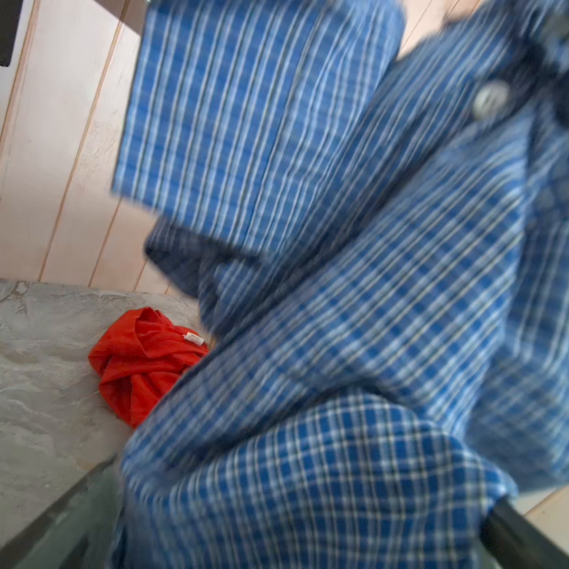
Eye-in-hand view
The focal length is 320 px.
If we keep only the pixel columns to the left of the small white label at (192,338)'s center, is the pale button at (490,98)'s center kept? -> No
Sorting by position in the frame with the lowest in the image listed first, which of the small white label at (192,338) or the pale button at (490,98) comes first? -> The small white label
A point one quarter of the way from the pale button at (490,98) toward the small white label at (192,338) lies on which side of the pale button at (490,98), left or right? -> Left
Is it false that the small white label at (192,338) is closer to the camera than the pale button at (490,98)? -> Yes
